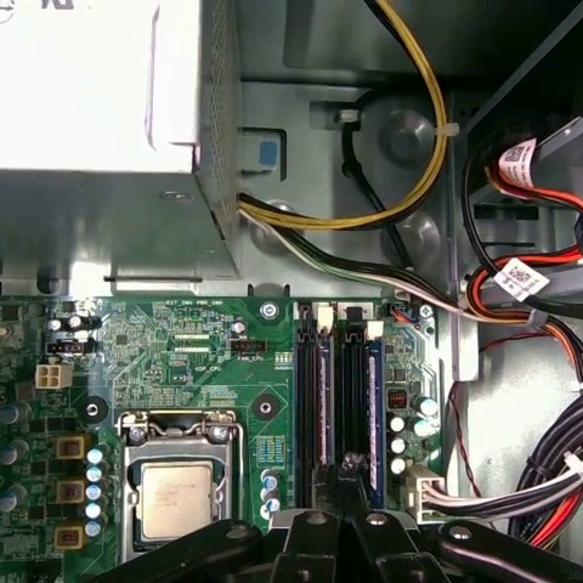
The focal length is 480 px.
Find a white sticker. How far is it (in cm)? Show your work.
Position in the image: (515, 163)
Edge pixels: (514, 182), (518, 145)
Apparent size = √((518 - 514)² + (182 - 145)²) = 37 px
True size ≈ 1.4 cm
Depth = focal length · true size / apparent size = 480 · 1.4 / 37 = 18.2 cm
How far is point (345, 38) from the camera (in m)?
0.200
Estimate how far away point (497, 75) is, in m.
0.228
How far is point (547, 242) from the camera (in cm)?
24.0
